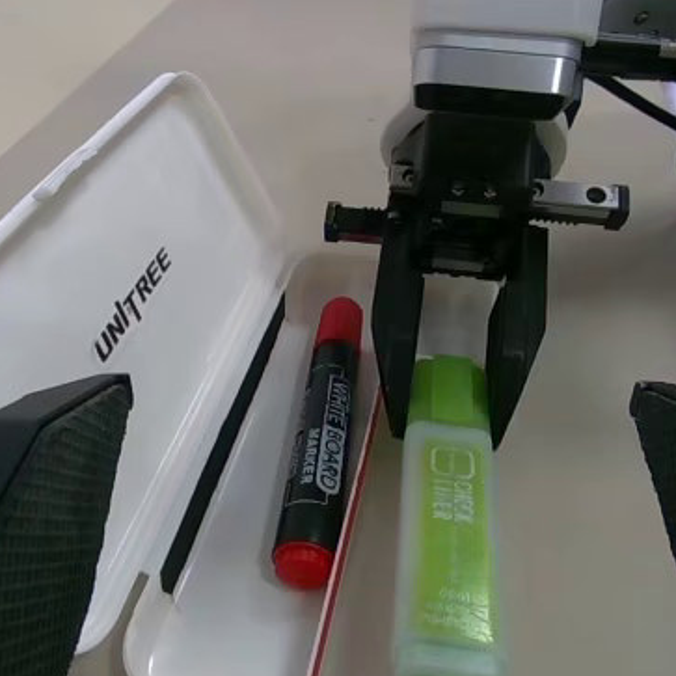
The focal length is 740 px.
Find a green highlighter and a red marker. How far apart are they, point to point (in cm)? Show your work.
Green highlighter: pixel (447, 527), depth ≈ 18.9 cm
Red marker: pixel (313, 447), depth ≈ 23.6 cm
Difference across the image ≈ 3.8 cm
Depth difference = 23.6 - 18.9 = 4.7 cm
Distance = √(difference across the image² + depth difference²) = √(3.8² + 4.7²) = 6.0 cm
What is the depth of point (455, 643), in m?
0.164
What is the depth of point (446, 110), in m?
0.205
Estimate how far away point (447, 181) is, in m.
0.227
